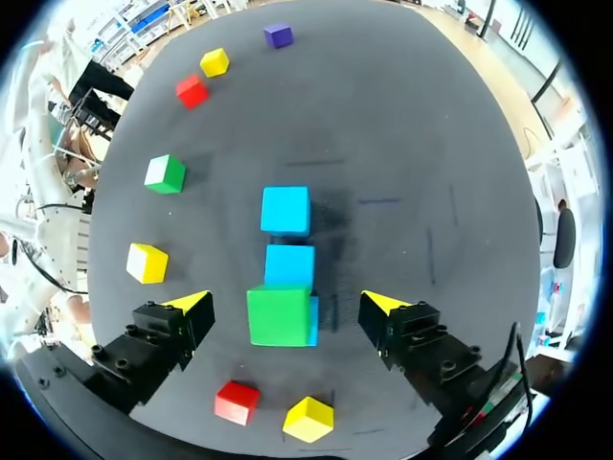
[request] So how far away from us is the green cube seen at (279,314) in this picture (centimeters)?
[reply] about 9.2 cm
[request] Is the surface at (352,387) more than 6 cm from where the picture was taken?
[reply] yes
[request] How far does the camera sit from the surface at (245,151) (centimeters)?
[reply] about 18.0 cm
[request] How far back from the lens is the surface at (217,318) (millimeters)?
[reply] about 154 mm
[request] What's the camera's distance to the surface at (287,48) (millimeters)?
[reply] about 207 mm
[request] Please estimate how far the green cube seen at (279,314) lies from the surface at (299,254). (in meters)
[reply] about 0.044 m
